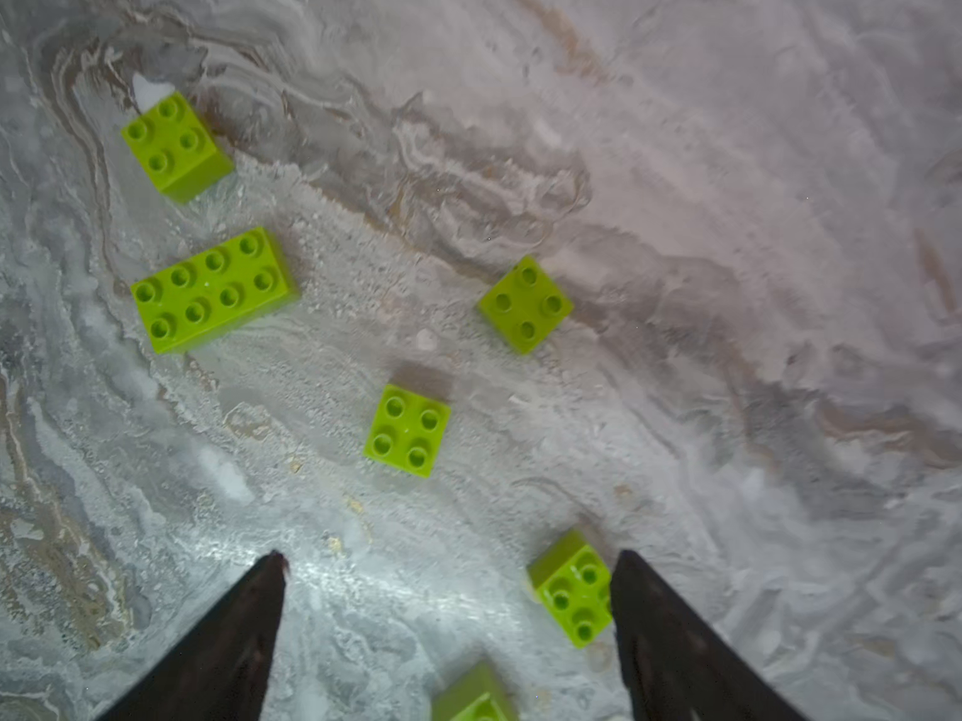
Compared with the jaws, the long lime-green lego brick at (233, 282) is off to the left.
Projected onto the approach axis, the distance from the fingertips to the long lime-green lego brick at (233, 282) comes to 117mm.
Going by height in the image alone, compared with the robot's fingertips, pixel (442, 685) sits lower.
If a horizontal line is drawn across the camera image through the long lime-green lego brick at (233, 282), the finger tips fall below it.
